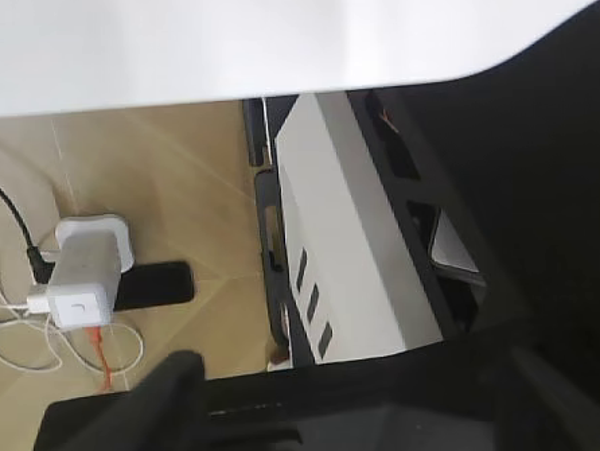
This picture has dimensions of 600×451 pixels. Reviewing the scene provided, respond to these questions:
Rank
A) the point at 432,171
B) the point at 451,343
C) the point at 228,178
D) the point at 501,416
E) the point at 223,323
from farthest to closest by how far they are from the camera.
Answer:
1. the point at 223,323
2. the point at 228,178
3. the point at 432,171
4. the point at 451,343
5. the point at 501,416

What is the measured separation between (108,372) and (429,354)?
36.84 inches

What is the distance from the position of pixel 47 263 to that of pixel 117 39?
86.4cm

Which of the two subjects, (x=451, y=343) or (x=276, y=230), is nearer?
(x=451, y=343)

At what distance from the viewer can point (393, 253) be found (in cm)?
59.5

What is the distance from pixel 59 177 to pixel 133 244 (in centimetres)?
14.3

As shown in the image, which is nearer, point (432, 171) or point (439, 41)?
point (439, 41)

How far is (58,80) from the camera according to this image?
19.1 centimetres

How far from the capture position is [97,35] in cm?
18.5

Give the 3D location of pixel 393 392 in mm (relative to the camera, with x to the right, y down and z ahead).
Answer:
(32, 57, 225)

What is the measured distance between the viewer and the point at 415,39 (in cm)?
19.3

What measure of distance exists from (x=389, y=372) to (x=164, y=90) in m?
0.121

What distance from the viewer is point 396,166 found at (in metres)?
0.661

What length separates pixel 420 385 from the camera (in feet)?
0.774

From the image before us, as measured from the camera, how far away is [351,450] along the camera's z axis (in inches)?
8.85

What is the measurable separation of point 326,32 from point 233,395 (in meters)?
0.122

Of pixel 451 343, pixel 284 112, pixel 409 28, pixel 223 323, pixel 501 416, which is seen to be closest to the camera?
pixel 501 416

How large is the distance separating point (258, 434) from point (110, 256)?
2.484 ft

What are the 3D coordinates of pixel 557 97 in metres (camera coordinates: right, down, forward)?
(0.251, -0.125, 0.635)

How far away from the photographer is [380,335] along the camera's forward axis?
0.580 m

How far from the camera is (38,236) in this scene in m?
0.980

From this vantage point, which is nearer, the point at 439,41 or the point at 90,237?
the point at 439,41

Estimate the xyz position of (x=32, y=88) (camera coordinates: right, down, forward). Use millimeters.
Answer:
(-74, -38, 191)
